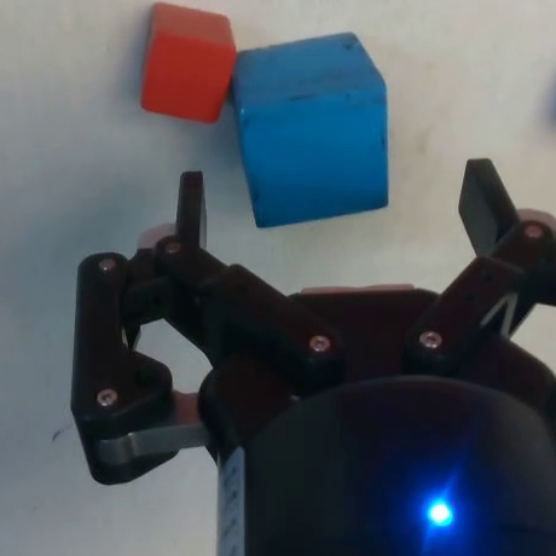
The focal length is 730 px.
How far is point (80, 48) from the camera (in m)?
0.279
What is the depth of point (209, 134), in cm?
30.5
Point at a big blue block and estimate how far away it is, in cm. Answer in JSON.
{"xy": [311, 126], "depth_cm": 25.0}
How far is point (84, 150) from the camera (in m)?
0.305
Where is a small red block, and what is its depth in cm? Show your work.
Position in the image: (189, 64)
Opposite edges: (178, 118), (197, 10)
Size in the image = √((197 - 178)² + (118 - 10)²) = 110 px
Actual size ≈ 4.0 cm
Depth = focal length × actual size / size in the image = 730 × 4.0 / 110 = 26.5 cm
